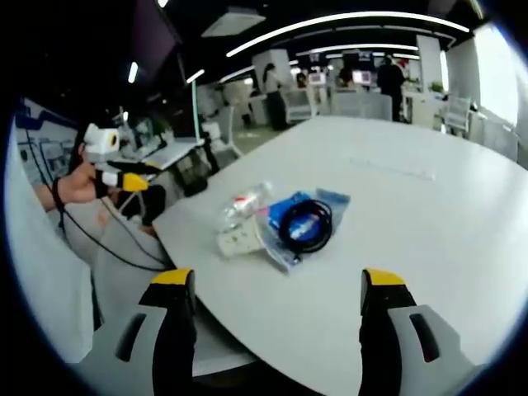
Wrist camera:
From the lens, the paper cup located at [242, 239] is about 30.1 cm away.
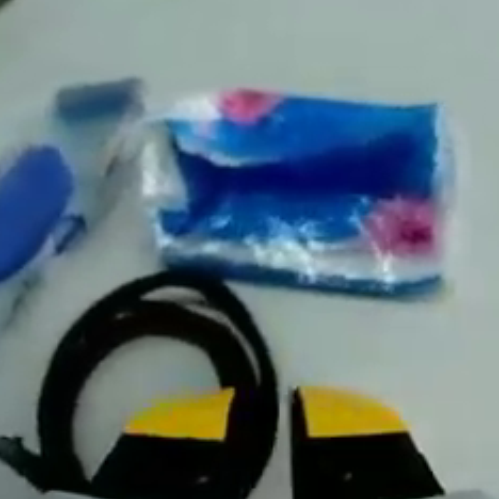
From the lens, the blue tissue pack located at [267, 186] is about 19.8 cm away.
